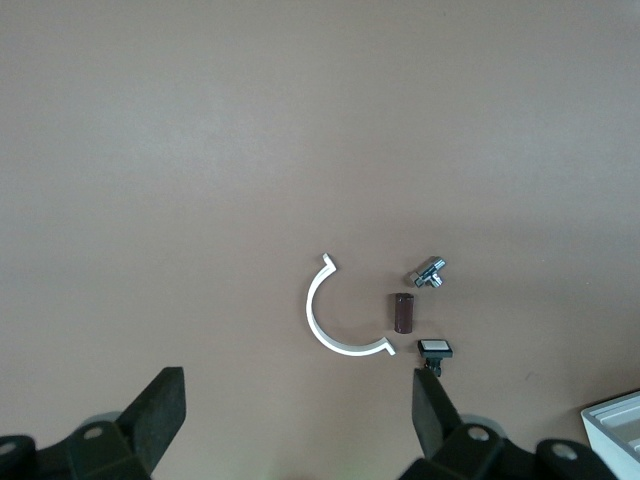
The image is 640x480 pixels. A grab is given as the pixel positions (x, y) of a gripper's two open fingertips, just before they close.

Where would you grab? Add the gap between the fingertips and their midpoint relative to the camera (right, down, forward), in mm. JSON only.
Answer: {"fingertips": [[433, 335], [433, 367]], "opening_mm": 59, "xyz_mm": [186, 181, 652]}

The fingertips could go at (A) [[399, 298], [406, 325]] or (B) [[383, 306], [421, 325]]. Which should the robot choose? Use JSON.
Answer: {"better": "B", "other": "too_narrow"}

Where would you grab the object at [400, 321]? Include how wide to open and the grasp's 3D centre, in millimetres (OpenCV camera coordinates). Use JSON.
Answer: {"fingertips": [[388, 311], [417, 312]], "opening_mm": 48, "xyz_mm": [132, 112, 643]}

